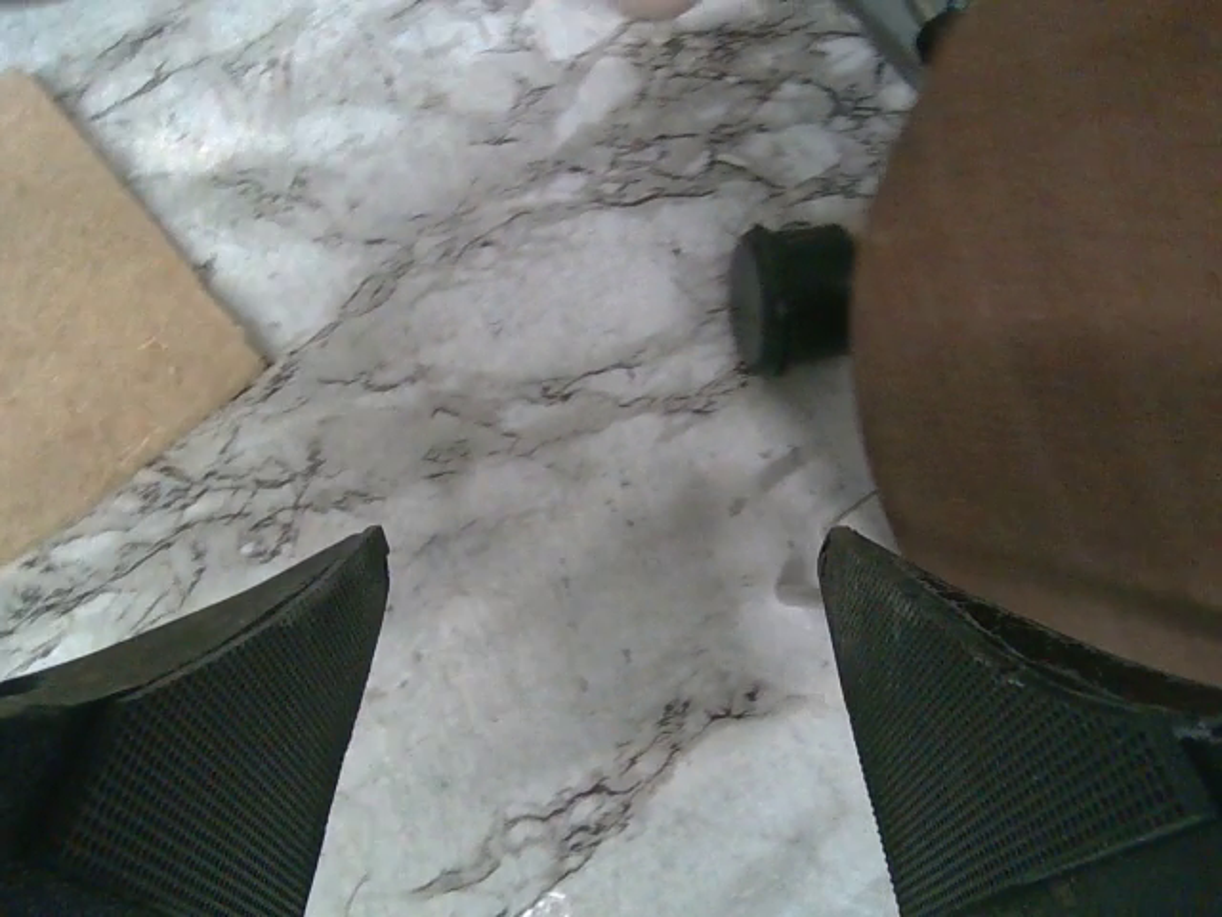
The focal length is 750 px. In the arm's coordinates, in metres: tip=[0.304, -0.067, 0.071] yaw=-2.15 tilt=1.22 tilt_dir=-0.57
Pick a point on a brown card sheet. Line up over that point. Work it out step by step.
Brown card sheet: at (121, 352)
Where the gripper would land: (603, 603)
Error right in the image ≈ -0.144 m
Error up in the image ≈ 0.073 m
Image right, in the arm's axes = (cos(yaw), sin(yaw)) = (cos(-2.15), sin(-2.15)) = (-0.547, -0.837)
Image up, in the arm's axes = (-sin(yaw), cos(yaw)) = (0.837, -0.547)
Move = error right × image right + error up × image up = -0.144 × (-0.547, -0.837) + 0.073 × (0.837, -0.547) = (0.140, 0.081) m
New position = tip + move = (0.304, -0.067) + (0.140, 0.081) = (0.444, 0.014) m
Distance to move = √(0.140² + 0.081²) = 0.162 m
Lined up before the move (within 0.02 m)? 0.162 ≥ 0.02, so no
